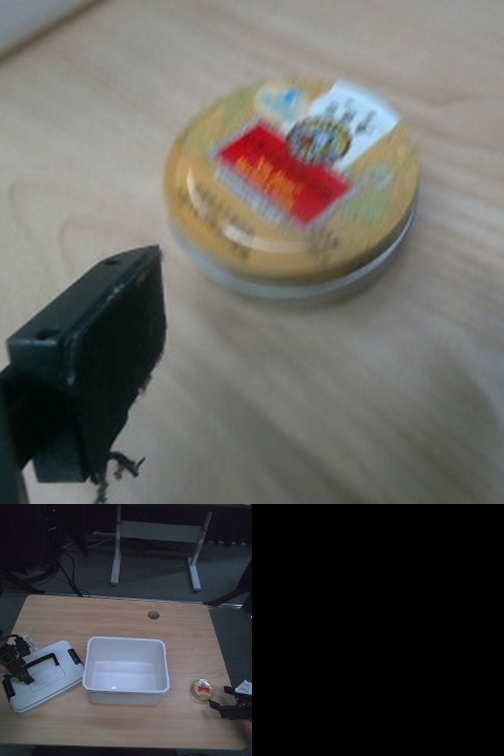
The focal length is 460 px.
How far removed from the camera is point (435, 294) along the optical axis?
12.2cm

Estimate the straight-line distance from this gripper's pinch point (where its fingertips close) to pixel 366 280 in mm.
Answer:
20

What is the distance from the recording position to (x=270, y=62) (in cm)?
18.5

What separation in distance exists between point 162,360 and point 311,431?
0.042m

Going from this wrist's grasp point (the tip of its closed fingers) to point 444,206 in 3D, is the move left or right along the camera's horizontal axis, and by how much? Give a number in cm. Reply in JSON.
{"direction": "right", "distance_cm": 4.0}

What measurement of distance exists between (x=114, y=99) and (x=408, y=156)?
0.395 feet

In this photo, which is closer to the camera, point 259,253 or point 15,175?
point 259,253

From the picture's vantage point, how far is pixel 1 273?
0.478 feet

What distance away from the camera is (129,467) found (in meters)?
0.110

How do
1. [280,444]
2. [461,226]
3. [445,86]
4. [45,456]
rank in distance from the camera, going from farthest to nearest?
[445,86]
[461,226]
[280,444]
[45,456]

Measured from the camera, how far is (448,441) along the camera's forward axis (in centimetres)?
10.2

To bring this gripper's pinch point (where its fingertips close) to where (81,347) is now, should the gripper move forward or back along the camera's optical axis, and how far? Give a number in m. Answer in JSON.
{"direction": "back", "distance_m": 0.044}

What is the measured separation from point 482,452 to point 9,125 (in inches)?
7.57

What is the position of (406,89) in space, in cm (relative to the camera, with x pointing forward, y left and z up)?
(16.7, -5.8, 6.1)

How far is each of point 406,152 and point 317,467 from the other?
0.083 meters

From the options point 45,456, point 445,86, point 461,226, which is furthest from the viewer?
point 445,86

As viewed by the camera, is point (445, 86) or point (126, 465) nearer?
point (126, 465)

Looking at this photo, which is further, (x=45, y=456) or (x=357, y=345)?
(x=357, y=345)

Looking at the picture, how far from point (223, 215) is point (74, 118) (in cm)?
9.7

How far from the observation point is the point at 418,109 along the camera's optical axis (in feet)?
0.526

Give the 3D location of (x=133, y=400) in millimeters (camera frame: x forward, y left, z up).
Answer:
(85, 21, -27)

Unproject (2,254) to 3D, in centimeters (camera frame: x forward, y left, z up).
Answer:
(15.0, 7.7, -0.1)

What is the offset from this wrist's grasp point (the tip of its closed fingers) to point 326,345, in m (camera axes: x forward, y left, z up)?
(0.008, 0.000, -0.018)

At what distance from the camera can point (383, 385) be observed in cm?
11.1

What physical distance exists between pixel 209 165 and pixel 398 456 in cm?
8.8

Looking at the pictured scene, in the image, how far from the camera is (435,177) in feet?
0.470

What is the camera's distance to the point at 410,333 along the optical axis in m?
0.117
